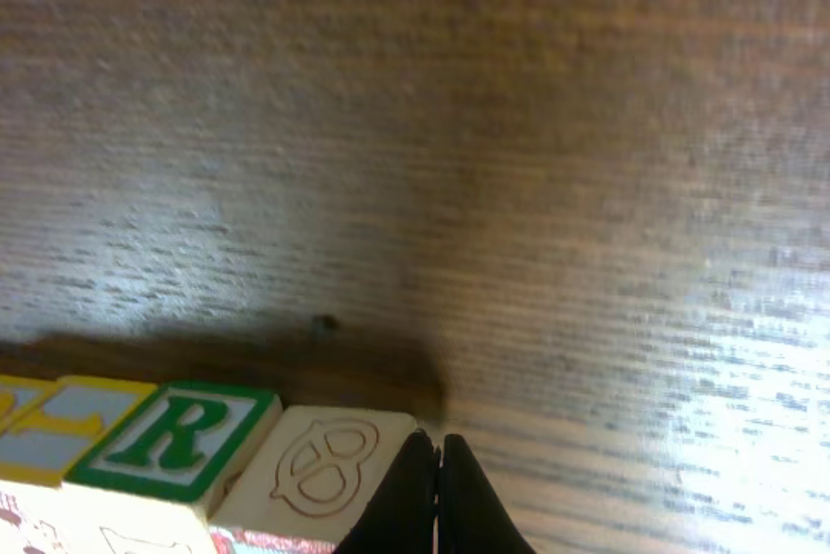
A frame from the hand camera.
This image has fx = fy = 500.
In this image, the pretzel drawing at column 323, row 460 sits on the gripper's left.
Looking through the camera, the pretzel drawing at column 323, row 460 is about 91 mm away.
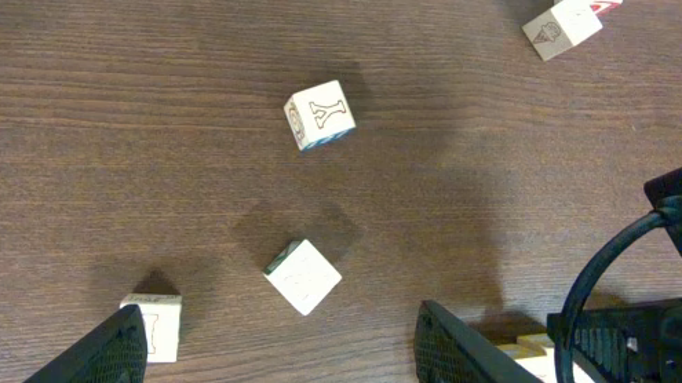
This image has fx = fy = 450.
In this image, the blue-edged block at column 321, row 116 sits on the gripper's right.
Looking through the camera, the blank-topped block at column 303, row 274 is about 246 mm away.
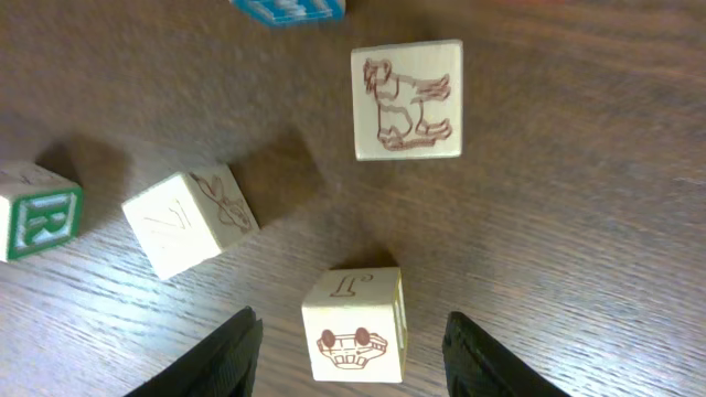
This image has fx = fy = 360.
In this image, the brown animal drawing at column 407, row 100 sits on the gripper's right.
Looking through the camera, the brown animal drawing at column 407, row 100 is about 99 mm away.
